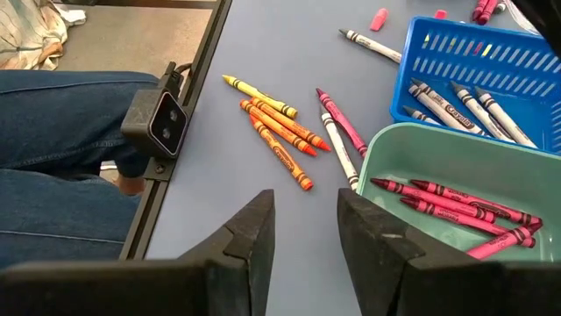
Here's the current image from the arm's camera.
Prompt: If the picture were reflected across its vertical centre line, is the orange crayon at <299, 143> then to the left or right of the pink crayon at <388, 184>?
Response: right

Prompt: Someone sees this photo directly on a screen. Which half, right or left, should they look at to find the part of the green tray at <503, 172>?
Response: right

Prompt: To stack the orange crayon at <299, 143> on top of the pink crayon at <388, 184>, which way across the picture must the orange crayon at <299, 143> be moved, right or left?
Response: right

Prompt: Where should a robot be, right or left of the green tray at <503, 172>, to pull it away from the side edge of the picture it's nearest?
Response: left

